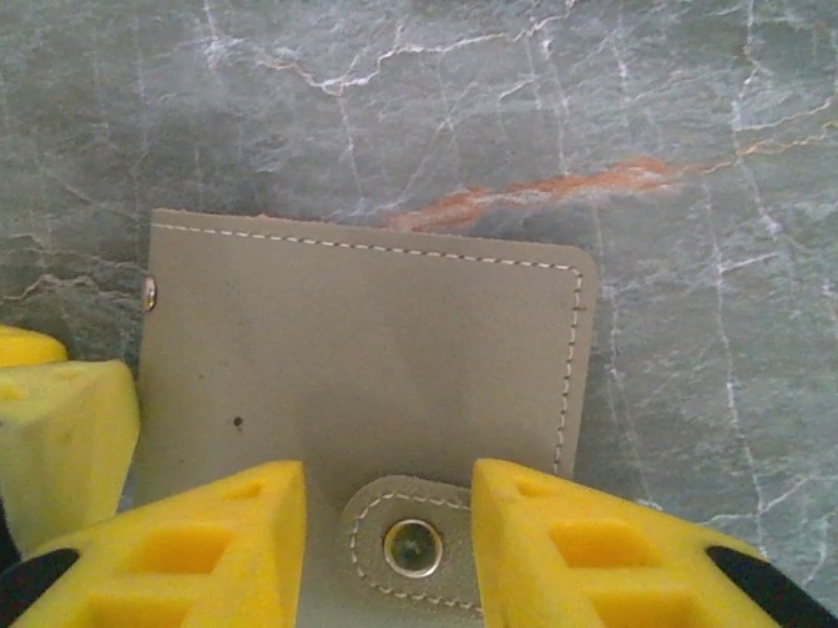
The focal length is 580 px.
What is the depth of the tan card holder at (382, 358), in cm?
10.5
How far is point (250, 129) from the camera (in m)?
0.115
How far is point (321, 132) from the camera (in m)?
0.112
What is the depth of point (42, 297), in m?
0.127
